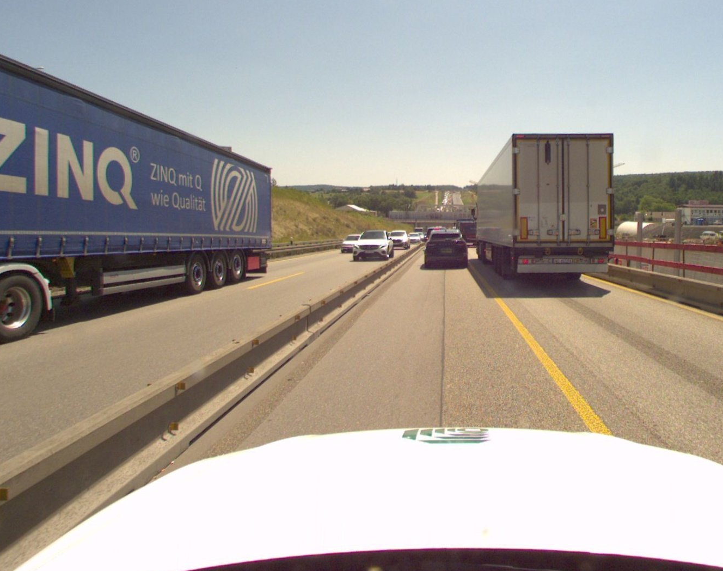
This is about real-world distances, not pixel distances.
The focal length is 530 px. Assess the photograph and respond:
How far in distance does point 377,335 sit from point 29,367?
4.17 meters

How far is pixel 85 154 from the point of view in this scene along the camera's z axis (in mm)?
9752

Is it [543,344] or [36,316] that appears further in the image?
[36,316]

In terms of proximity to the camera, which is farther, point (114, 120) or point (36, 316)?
point (114, 120)

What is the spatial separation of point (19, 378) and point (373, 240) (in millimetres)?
23678

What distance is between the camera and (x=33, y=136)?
28.2 feet

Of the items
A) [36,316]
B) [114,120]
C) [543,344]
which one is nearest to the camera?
[543,344]

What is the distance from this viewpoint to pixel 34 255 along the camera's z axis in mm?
8739

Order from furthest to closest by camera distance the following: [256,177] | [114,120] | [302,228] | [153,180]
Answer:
[302,228] → [256,177] → [153,180] → [114,120]

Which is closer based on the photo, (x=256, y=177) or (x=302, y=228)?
(x=256, y=177)

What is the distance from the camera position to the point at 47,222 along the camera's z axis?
8917 mm

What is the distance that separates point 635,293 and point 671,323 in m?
4.17

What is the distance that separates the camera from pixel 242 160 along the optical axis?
1669 centimetres

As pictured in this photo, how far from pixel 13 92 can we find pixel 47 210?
1.76m

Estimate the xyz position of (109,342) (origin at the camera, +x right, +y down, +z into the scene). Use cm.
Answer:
(-344, 74, 819)

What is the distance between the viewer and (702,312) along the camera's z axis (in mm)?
8845

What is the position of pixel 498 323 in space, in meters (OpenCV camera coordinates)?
(2.26, 0.61, 8.39)

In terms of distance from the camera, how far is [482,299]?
37.8 feet

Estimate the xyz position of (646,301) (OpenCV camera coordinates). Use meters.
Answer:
(6.03, 0.36, 10.42)

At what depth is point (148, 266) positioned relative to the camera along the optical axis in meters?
14.3

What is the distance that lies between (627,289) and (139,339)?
35.3 ft

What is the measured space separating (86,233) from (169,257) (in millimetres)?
4018

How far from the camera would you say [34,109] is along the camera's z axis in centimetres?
856
